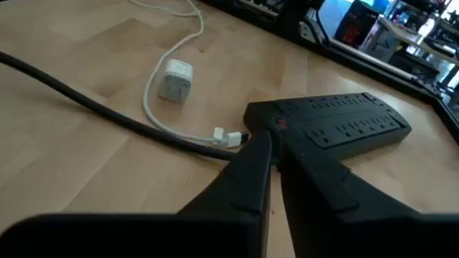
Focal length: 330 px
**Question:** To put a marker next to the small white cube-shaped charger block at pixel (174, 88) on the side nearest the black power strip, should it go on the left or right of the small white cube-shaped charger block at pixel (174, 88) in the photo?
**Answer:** Right.

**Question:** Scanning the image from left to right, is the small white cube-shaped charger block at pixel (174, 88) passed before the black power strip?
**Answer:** Yes.

